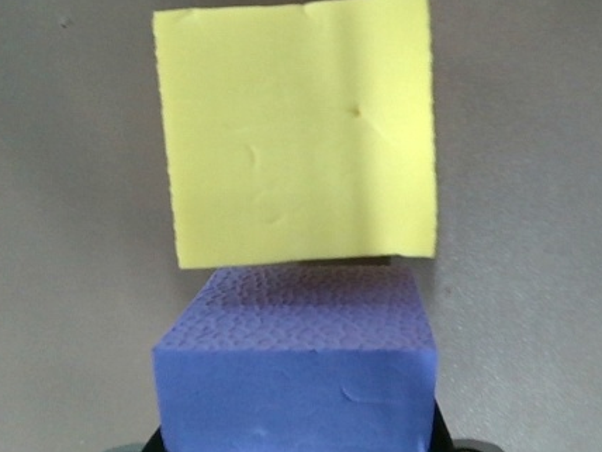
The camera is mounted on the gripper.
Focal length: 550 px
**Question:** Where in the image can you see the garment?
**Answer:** not visible

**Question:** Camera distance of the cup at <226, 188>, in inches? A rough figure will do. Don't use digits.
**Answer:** no cup in view

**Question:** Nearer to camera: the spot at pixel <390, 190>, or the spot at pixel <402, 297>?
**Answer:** the spot at pixel <390, 190>

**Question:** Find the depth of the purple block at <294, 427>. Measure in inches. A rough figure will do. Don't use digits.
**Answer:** four inches

